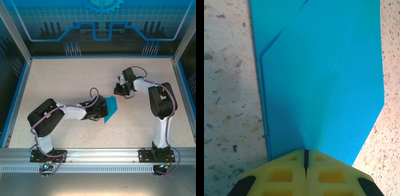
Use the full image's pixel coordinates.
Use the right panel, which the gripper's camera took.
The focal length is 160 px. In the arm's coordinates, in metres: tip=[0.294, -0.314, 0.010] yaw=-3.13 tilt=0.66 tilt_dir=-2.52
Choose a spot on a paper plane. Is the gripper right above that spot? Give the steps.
Paper plane: pixel (325, 75)
Spot straight below the gripper: (303, 157)
Gap right in the picture: about 0.020 m
Gap up in the picture: about 0.048 m
Picture right, in the arm's axes = (cos(yaw), sin(yaw)) = (cos(-3.13), sin(-3.13)) = (-1.000, -0.012)
Picture up, in the arm's axes = (-sin(yaw), cos(yaw)) = (0.012, -1.000)
Move = gap right * picture right + gap up * picture up = 0.020 * (-1.000, -0.012) + 0.048 * (0.012, -1.000) = (-0.019, -0.048) m
Target = tip + move = (0.294, -0.314) + (-0.019, -0.048) = (0.275, -0.362) m
Distance to move = sqrt((-0.019)^2 + (-0.048)^2) = 0.052 m
Lined up (within 0.02 m)? 0.052 >= 0.02, so no
